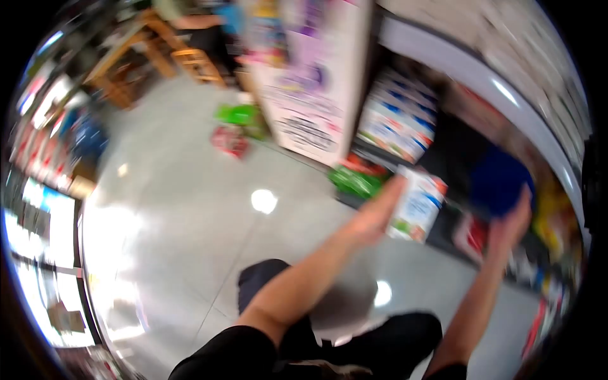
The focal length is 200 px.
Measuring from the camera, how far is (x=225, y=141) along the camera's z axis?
816 millimetres

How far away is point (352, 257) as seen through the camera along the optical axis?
306mm

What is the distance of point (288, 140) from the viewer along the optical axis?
2.431 feet

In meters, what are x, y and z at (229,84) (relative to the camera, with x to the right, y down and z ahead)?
(-0.433, -0.606, 1.013)

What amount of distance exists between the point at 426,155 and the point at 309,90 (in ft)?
1.241

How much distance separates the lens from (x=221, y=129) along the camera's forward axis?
2.714 feet

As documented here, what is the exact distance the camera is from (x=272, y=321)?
0.800 feet

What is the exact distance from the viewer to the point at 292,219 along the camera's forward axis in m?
0.894

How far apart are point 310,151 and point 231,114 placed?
0.450 m

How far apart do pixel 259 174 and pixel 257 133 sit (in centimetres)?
18.7

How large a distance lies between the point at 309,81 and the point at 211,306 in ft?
3.122

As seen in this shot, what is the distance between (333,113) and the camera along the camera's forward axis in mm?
458

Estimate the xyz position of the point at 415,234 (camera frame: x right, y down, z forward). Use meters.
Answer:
(0.186, 0.081, 0.268)

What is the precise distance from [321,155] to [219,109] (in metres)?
0.597

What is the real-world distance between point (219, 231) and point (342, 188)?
1.860 feet

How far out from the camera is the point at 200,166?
891mm

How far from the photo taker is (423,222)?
0.854 feet

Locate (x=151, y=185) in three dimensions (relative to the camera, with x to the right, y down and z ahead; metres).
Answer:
(-0.950, 0.010, 0.965)
